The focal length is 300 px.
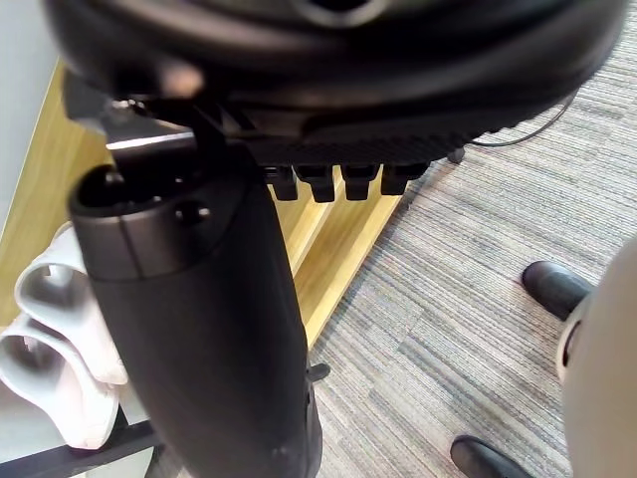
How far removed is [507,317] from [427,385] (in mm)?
192

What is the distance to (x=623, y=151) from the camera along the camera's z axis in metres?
0.460

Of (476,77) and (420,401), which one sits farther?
(420,401)

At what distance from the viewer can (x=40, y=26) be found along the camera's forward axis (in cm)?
30.0

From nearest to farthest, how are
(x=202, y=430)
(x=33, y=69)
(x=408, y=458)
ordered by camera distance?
(x=202, y=430), (x=33, y=69), (x=408, y=458)

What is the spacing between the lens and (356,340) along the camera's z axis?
65.0cm

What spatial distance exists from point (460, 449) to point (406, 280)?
301 millimetres

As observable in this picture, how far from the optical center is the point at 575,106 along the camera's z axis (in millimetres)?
503

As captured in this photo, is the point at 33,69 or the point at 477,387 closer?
the point at 33,69

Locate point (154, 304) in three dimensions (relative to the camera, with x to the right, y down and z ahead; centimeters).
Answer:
(-2.9, 1.1, 5.2)

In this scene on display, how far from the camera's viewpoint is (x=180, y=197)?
4.9cm

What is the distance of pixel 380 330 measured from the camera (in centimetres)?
62.5

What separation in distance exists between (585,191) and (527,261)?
0.140m

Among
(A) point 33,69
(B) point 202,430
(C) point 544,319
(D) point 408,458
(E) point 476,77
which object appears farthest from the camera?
(D) point 408,458

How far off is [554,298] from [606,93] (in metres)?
0.350

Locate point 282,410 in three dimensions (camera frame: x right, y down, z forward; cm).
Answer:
(-1.0, 3.8, 6.8)

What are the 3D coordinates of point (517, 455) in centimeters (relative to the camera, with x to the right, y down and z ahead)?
(31.0, 34.4, 47.6)

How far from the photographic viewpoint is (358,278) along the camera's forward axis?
0.668m

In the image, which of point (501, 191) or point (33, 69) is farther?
point (501, 191)

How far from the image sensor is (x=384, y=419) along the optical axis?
0.594 m

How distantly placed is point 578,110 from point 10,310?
0.904 metres

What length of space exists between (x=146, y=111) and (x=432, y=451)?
675 millimetres

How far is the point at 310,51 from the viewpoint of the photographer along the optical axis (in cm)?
4.0
